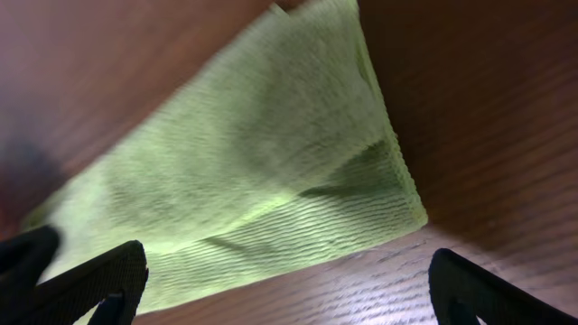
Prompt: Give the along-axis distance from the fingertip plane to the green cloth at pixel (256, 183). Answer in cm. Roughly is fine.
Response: 6 cm

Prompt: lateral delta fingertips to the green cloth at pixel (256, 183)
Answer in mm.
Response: left: 16 mm

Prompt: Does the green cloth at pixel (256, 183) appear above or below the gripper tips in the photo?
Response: above

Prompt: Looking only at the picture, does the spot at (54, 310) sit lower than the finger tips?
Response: yes

